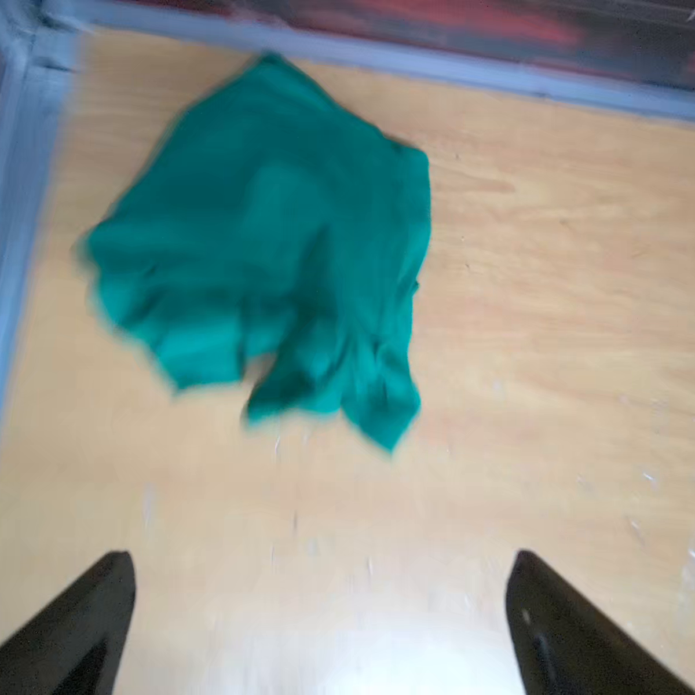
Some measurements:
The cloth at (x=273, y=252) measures 209 mm across.
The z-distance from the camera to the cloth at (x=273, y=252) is 250 mm.
